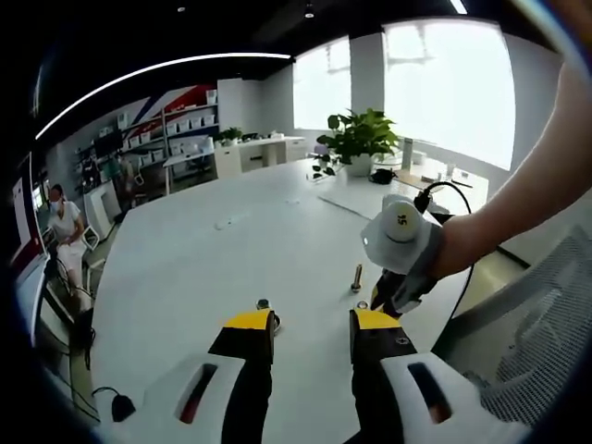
**Does the camera see the spot at column 428, row 173 from a shorter distance than the spot at column 250, row 330? (yes/no)**
No

**Estimate depth: the spot at column 409, row 126. Answer in cm. Round it.**
224

**So which is further, the spot at column 218, row 110 or the spot at column 321, row 77?**
spot at column 218, row 110

**How far would I have to move to get from the spot at column 250, row 330 to the spot at column 278, row 99 in a straight line? Answer in cm. Round it.**
541

**Determine the distance from the spot at column 428, row 173 to the spot at column 321, row 77. Answer in cm. Round it.**
330

